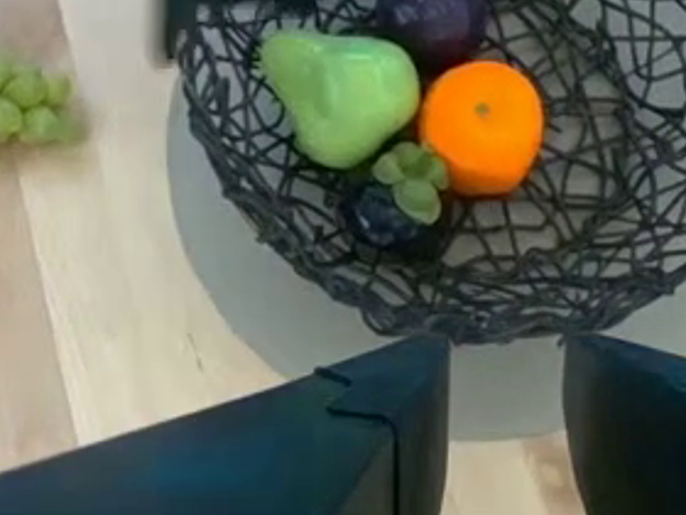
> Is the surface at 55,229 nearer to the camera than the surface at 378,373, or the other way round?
surface at 378,373
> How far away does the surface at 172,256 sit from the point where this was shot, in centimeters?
49.0
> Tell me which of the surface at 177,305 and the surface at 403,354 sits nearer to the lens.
surface at 403,354
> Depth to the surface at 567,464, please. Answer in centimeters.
44.1
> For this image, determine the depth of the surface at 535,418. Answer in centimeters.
44.7
